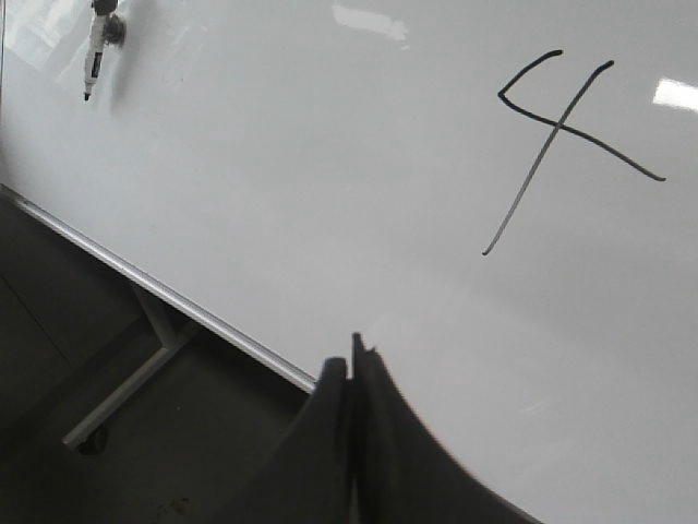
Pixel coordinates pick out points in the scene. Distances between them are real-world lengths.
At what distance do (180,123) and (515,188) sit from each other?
0.343 metres

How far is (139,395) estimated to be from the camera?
1295 mm

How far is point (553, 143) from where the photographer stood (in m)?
0.366

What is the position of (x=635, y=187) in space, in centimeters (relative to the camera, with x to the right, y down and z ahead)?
(18.4, -3.9, 34.3)

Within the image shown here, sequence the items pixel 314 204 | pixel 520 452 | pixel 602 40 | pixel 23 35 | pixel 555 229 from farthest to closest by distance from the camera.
pixel 23 35 > pixel 314 204 > pixel 520 452 > pixel 555 229 > pixel 602 40

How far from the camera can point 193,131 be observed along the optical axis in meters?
0.541

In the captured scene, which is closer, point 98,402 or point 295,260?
point 295,260

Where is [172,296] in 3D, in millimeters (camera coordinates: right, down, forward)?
(-192, 52, 598)

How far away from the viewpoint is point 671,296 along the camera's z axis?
34.2 cm

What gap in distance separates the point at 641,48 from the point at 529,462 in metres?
0.299

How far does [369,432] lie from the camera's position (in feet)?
0.279

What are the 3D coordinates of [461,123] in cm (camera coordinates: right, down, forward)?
(8.6, -9.2, 39.7)

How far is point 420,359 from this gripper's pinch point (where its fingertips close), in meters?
0.344

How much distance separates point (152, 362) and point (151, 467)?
0.815 feet

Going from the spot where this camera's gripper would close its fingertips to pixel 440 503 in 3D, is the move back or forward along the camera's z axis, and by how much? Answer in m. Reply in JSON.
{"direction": "back", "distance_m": 0.053}

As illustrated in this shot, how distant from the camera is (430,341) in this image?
442 millimetres

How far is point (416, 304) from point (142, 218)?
34.1 centimetres

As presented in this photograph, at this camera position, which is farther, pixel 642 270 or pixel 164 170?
pixel 164 170

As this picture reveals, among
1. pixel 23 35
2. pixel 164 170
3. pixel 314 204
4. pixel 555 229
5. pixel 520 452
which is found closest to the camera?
pixel 555 229

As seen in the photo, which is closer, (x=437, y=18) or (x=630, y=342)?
(x=630, y=342)

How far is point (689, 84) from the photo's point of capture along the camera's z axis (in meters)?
0.319

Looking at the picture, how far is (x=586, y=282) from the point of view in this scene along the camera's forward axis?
14.52 inches

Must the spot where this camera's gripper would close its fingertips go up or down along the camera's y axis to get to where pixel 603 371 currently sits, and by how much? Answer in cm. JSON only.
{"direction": "down", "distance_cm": 5.2}

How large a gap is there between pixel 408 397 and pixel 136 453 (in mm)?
961

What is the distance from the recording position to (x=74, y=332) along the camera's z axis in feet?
4.031

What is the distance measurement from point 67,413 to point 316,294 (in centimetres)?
104.4

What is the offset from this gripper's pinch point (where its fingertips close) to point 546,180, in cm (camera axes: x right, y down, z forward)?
(13.6, -7.9, 25.5)
